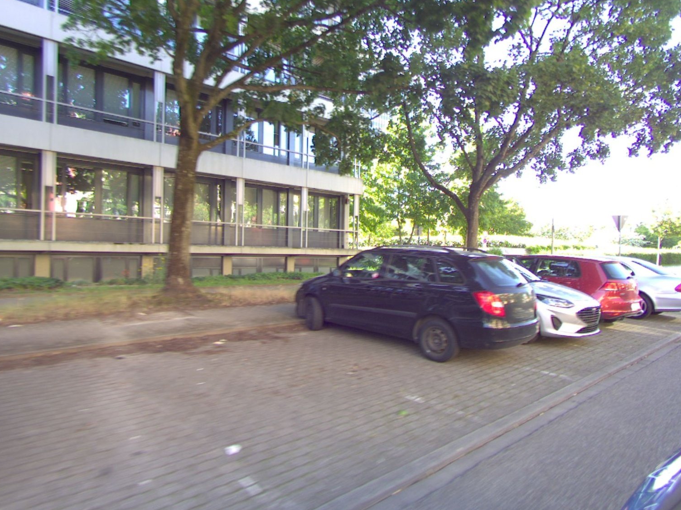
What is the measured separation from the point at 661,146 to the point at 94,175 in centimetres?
2023

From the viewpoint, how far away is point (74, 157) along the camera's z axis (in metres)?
15.6

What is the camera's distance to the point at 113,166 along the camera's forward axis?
54.8 ft

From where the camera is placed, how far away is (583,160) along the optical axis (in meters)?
18.5

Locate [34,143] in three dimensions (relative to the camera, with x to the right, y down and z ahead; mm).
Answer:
(-9887, -3468, 13745)

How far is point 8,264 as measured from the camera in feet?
46.9

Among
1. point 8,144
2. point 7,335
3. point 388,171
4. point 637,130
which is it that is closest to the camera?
point 7,335

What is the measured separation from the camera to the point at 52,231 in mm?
14037

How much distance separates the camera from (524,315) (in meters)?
6.15

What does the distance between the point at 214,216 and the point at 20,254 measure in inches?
313

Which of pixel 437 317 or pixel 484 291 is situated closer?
pixel 484 291

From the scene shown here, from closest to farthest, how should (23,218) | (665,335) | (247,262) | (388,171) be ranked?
(665,335) → (23,218) → (247,262) → (388,171)

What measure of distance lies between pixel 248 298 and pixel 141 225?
33.1 feet

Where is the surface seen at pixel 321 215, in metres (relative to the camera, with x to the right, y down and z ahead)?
(-1.11, -2.11, 25.12)

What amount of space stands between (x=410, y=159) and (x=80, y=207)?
46.1 feet

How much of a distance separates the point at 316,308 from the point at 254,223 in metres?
13.0

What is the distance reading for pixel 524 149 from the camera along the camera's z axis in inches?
772

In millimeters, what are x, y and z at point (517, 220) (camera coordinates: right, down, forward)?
(21549, -4099, 57217)

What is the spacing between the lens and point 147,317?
7.37 metres

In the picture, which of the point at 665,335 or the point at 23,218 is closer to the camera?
the point at 665,335

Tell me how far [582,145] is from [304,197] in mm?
11856

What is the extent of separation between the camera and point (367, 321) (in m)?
6.97

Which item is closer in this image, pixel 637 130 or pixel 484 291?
pixel 484 291
